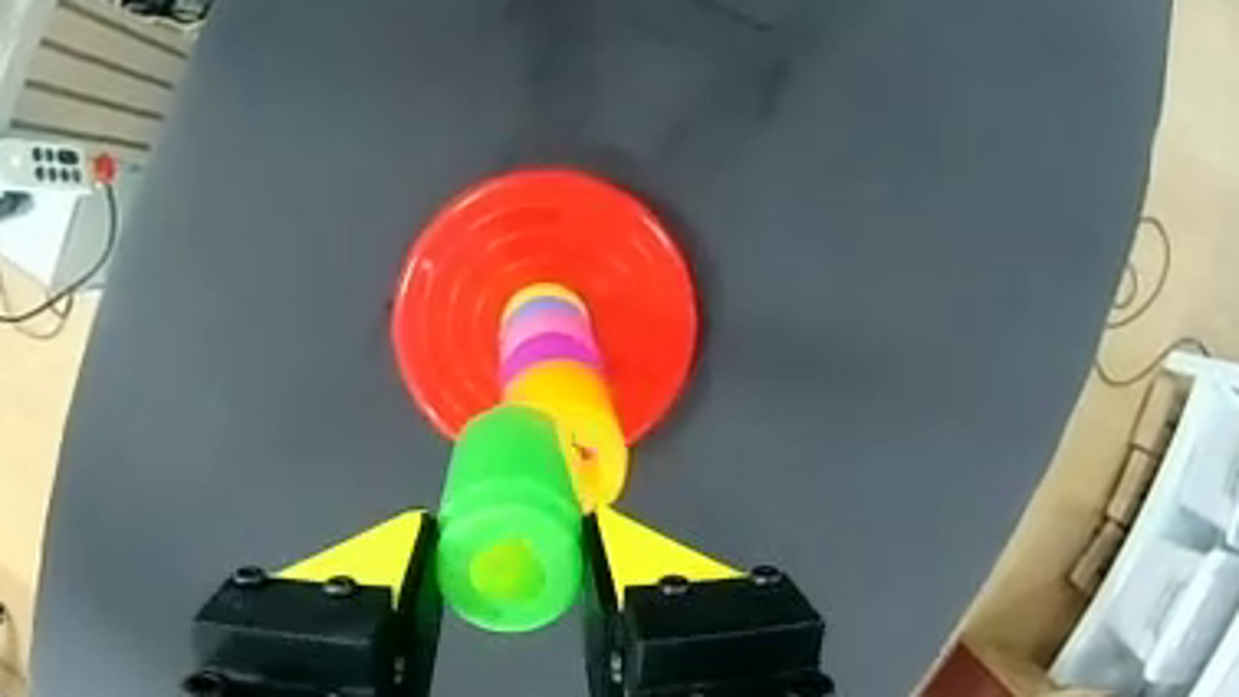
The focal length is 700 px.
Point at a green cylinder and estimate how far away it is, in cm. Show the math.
Location: (511, 501)
Edge pixels: (438, 517), (580, 517)
Size in pixels = 580 - 438 = 142 px
True size ≈ 2.3 cm
Depth = focal length × true size / size in pixels = 700 × 2.3 / 142 = 11.3 cm
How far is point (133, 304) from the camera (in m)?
0.408
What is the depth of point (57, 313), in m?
1.191
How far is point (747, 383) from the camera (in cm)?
40.4
